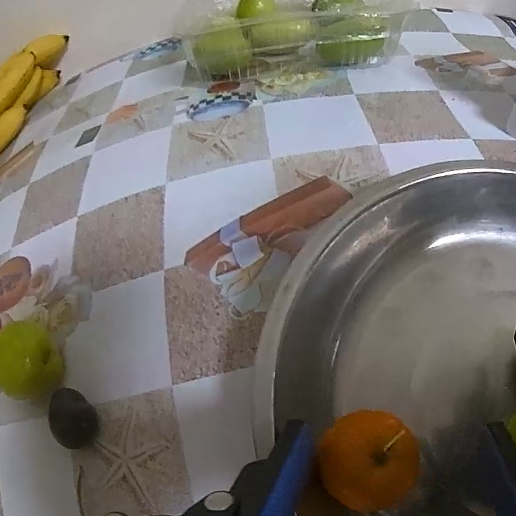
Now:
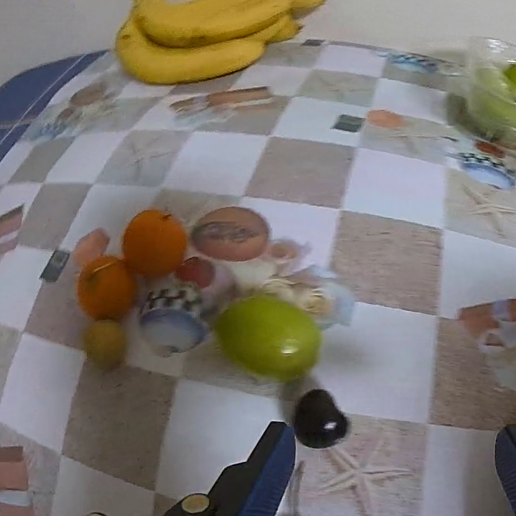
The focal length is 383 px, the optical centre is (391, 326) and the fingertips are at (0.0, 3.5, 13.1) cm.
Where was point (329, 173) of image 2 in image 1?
[70, 189]
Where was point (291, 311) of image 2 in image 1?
[20, 327]
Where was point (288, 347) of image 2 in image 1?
[20, 363]
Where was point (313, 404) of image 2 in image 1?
[59, 406]
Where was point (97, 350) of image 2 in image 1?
out of view
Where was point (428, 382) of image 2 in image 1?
[164, 340]
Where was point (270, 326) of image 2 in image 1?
[3, 350]
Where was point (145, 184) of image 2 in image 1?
out of view
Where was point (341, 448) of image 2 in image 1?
[104, 440]
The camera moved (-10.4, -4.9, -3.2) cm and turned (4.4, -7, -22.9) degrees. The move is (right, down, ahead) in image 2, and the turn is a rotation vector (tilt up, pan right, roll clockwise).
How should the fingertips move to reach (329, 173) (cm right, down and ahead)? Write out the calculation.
Same point in image 1: (70, 189)
Lens distortion: too large to triangulate
Depth by eye ≈ 24.5 cm
Right of the camera ≈ -4.2 cm
Down from the camera ≈ -10.5 cm
From the fingertips = (right, down, depth) - fingertips = (-4.2, -10.5, 24.5) - (0.0, 3.5, 13.1) = (-4.2, -14.0, 11.4) cm
Is that point where the fingertips would close? no
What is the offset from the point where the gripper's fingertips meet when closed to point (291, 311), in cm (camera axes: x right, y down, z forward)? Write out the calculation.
Same point in image 1: (20, 327)
Lens distortion: too large to triangulate
Depth by eye ≈ 17.1 cm
Right of the camera = (x - centre x) × depth / focal length = (291 - 391) × 17.1 / 383 = -4.5 cm
Down from the camera = (y - centre y) × depth / focal length = (311 - 326) × 17.1 / 383 = -0.7 cm
From the fingertips = (right, down, depth) - fingertips = (-4.5, -0.7, 17.1) - (0.0, 3.5, 13.1) = (-4.5, -4.2, 4.0) cm
Is that point where the fingertips would close? no
